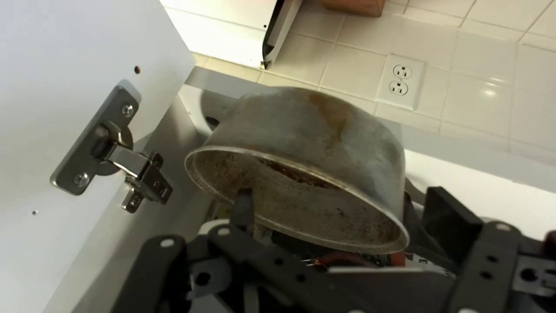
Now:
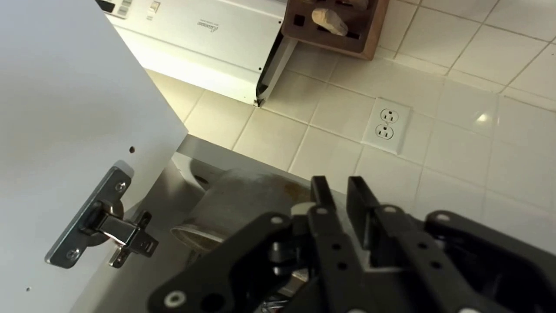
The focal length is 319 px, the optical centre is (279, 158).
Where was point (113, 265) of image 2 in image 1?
[126, 208]
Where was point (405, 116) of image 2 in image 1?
[419, 71]
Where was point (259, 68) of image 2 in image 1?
[264, 26]
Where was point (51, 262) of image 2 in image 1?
[57, 185]
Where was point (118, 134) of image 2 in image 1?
[121, 47]
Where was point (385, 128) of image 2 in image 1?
[398, 84]
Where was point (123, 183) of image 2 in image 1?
[130, 106]
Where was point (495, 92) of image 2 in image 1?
[513, 41]
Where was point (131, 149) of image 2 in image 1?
[136, 69]
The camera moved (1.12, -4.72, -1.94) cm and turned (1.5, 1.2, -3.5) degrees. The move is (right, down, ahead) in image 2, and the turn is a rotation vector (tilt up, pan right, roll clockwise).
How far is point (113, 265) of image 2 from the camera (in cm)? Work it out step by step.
Match in image 1: (126, 208)
Lens distortion: small
With the camera's turn undone = (126, 208) rotated by (-1.5, -1.2, 3.5) degrees = (114, 207)
Shift in y = 207 − 265 = -58 px
Pixels from centre = 207 − 158 = 49 px
Depth = (focal length × move down − pixels from centre × move ahead) ÷ shift = (319 × (-4.72) − 49 × (-1.94)) ÷ (-58) = (-1505.68 − (-95.06)) ÷ (-58) = -1410.62 ÷ (-58) = 24.3 cm
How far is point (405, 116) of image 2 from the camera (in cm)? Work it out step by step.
Match in image 1: (419, 71)
Lens distortion: small
With the camera's turn undone = (419, 71) rotated by (-1.5, -1.2, 3.5) degrees = (415, 89)
Shift in y = 89 − 116 = -27 px
Pixels from centre = 89 − 158 = -69 px
Depth = (focal length × move down − pixels from centre × move ahead) ÷ shift = (319 × (-4.72) − (-69) × (-1.94)) ÷ (-27) = (-1505.68 − 133.86) ÷ (-27) = -1639.54 ÷ (-27) = 60.7 cm
